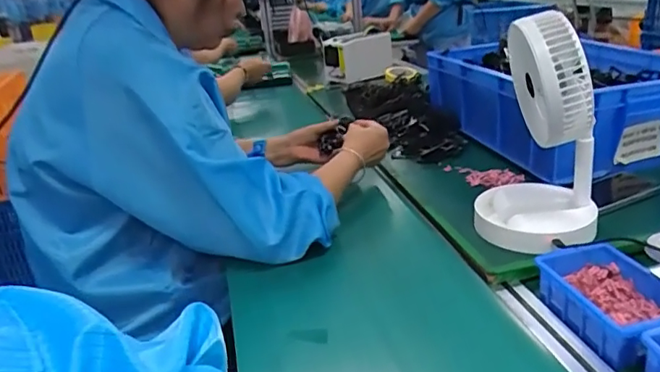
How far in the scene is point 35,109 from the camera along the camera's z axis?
26.29 inches

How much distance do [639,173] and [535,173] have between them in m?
0.161

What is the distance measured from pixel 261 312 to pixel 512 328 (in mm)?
401

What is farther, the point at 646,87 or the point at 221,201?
the point at 646,87

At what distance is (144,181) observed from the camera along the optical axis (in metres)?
0.679

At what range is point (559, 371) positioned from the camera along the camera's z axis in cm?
84.2

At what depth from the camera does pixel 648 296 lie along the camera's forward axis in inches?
21.40

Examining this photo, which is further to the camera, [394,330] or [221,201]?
[394,330]

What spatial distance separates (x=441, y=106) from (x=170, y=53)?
643 millimetres

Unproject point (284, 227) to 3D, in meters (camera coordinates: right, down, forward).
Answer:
(-0.060, 0.055, 0.709)

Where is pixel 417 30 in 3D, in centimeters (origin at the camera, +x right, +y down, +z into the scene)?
(38.9, -68.7, 232.8)

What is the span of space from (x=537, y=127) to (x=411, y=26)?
5.880 feet

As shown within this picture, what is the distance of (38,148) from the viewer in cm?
66.9

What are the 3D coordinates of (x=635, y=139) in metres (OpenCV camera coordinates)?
(0.469, -0.071, 0.792)

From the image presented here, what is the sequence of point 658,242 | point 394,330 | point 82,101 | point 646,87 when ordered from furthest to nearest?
1. point 394,330
2. point 646,87
3. point 82,101
4. point 658,242

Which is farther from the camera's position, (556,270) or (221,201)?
(221,201)

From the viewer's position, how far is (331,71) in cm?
167.0

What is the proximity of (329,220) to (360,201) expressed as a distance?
17.2 cm

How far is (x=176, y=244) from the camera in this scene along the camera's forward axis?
79.2 cm

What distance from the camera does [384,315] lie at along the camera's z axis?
2.763 feet

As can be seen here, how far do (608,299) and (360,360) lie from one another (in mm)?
434

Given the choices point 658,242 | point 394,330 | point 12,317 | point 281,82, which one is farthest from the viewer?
point 281,82

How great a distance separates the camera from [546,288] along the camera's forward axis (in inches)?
23.22
